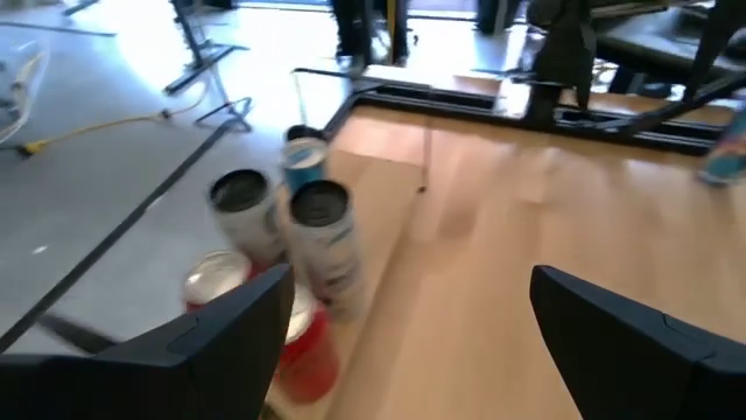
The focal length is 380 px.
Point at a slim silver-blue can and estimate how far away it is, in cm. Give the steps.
Position in the image: (307, 151)
Edges: (283, 166), (324, 166)
Size in pixels = 324 - 283 = 41 px
Real size: about 4.1 cm
Distance = focal length * real size / size in pixels = 380 * 4.1 / 41 = 38.0 cm
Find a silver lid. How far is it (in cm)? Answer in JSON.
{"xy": [218, 274], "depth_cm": 31.3}
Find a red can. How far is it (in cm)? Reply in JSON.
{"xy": [307, 373], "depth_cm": 30.4}
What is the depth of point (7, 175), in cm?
199.6
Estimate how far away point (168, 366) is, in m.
0.054
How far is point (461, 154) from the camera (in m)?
0.667
